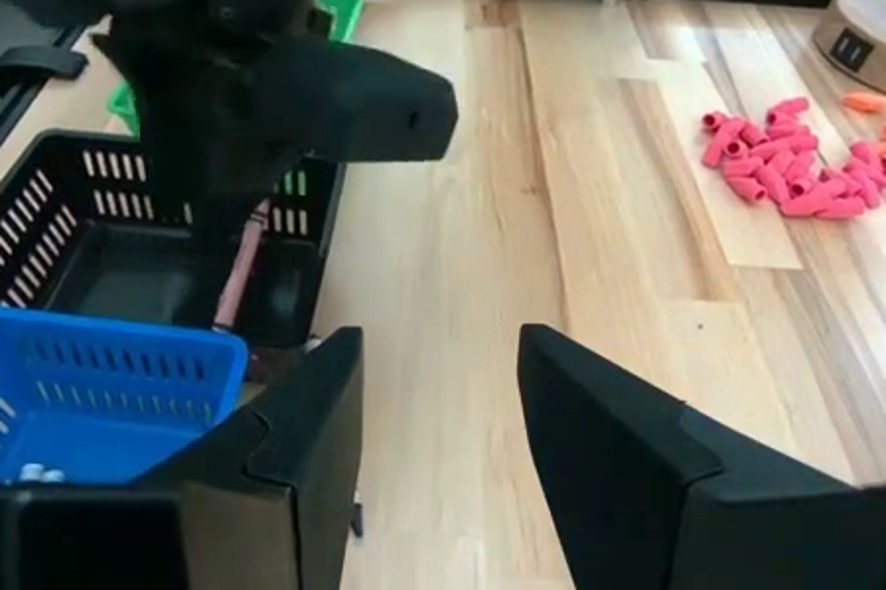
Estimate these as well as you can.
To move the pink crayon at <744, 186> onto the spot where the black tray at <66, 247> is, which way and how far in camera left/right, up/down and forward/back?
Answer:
Left: 37.6 centimeters, then down: 3.6 centimeters, then back: 5.2 centimeters
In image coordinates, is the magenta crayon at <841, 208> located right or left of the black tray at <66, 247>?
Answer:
Right
